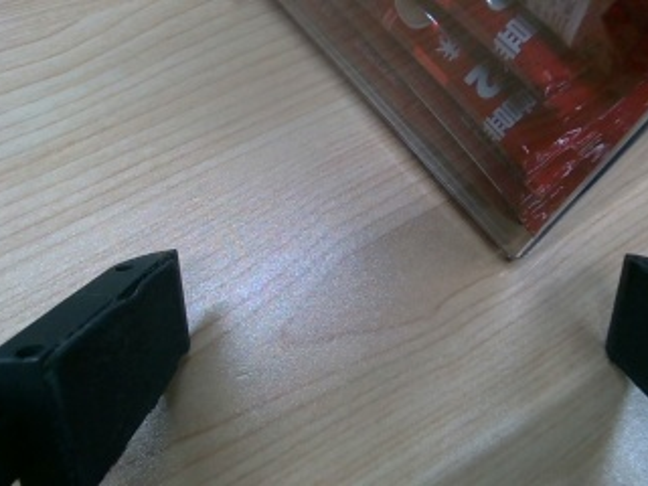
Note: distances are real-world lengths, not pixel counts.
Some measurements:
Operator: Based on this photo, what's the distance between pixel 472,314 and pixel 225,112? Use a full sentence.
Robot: Measured in 3D, the distance from pixel 472,314 to pixel 225,112 is 8.0 centimeters.
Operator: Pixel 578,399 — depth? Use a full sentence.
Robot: Seen from the camera, pixel 578,399 lies at a depth of 8.5 centimeters.
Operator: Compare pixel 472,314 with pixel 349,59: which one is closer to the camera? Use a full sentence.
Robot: Looking at pixel 472,314 and pixel 349,59, what sits nearer the lens is pixel 472,314.
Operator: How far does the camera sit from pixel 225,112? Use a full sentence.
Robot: Pixel 225,112 lies at roughly 11.8 centimeters from the camera.
